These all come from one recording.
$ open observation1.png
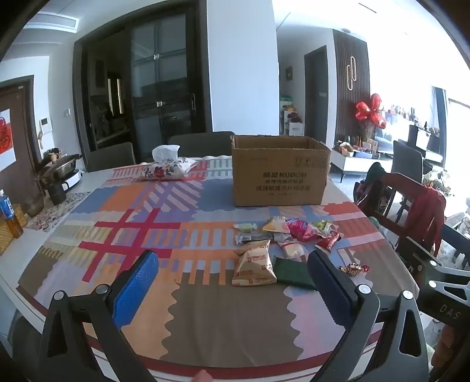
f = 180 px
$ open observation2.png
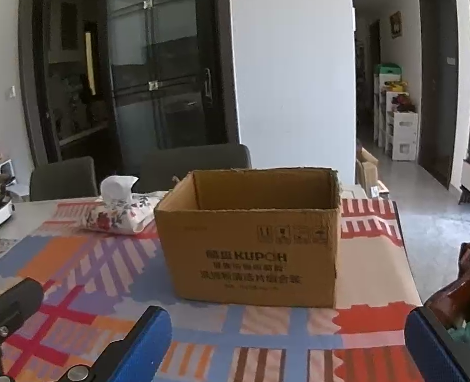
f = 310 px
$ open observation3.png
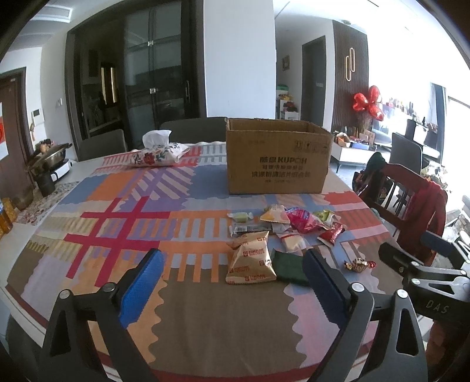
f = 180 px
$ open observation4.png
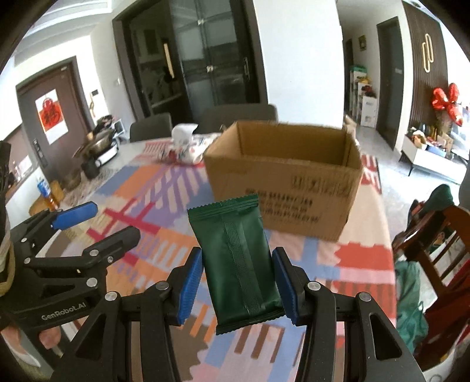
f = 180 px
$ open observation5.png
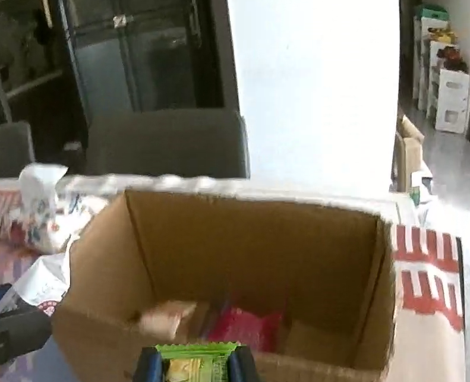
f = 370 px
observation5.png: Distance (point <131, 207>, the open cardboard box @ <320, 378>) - 235 mm.
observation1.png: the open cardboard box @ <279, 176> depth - 395 mm.
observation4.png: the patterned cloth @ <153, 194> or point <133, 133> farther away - Point <133, 133>.
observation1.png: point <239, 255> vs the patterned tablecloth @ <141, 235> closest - Point <239, 255>.
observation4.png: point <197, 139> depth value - 562 mm.
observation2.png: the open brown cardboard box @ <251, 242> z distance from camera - 359 mm.
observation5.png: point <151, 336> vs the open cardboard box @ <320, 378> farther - Point <151, 336>.
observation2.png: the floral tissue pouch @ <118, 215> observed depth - 648 mm.
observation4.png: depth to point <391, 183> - 1359 mm.
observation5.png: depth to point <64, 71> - 1569 mm.
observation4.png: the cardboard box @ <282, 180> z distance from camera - 232 mm.
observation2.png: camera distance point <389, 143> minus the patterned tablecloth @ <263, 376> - 3140 mm.
